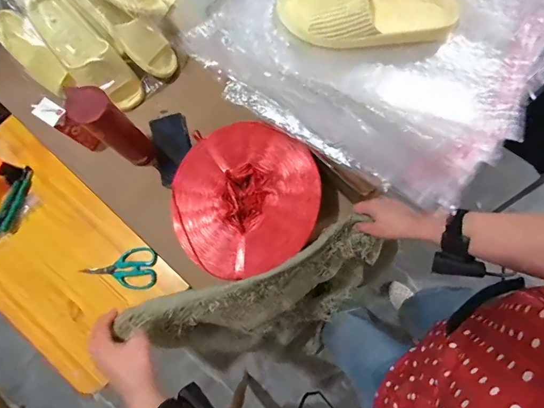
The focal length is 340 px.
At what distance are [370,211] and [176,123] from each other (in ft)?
1.603

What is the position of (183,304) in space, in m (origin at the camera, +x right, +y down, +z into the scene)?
(-0.143, 0.163, 0.551)

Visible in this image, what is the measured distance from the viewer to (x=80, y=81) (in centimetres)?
69.3

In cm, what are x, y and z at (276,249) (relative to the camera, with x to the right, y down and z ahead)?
(0.8, 7.9, 58.7)

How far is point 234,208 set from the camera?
607 millimetres

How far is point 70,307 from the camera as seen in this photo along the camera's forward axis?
2.334ft

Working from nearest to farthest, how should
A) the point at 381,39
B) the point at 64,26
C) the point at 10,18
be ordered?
the point at 381,39 → the point at 64,26 → the point at 10,18

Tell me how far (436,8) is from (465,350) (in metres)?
0.454

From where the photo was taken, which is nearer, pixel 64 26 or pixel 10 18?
pixel 64 26

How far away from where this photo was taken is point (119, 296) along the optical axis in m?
0.714

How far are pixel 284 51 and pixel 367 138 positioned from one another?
16.3cm

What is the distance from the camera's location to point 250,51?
45.0 centimetres

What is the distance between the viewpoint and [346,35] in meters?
0.444

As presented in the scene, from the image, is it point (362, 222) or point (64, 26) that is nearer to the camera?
point (362, 222)

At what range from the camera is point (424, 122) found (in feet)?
1.396

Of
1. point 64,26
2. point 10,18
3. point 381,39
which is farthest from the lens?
point 10,18

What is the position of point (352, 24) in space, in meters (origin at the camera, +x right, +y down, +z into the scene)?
(0.107, -0.236, 0.435)

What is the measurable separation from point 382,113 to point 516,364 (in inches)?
12.07

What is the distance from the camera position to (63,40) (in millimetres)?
676

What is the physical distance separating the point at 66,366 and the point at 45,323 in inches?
3.88

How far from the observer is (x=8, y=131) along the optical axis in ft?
2.576

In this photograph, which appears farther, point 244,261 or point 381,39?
point 244,261

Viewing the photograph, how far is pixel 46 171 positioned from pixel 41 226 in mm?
126
